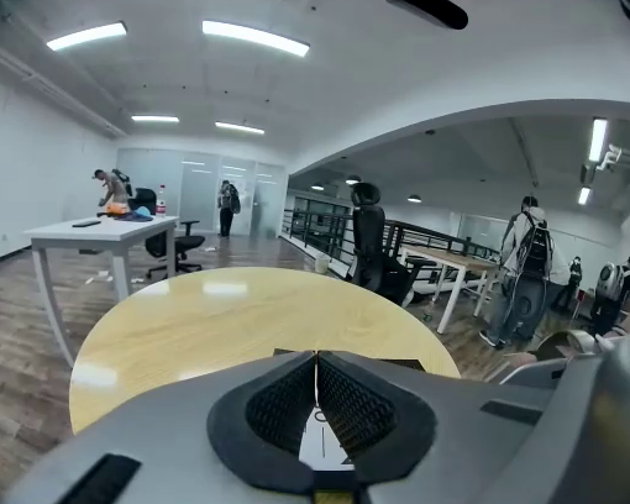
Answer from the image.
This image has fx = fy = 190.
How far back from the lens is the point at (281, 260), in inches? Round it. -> I'd estimate 136 inches.
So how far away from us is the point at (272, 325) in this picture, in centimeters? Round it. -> Estimated at 30 centimeters.
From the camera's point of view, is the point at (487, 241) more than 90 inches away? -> yep
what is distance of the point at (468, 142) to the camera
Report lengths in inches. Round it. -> Its depth is about 140 inches.
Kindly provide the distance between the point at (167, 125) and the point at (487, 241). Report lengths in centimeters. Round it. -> Just about 1082 centimeters.
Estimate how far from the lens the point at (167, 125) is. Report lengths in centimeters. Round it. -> It's 394 centimeters away.
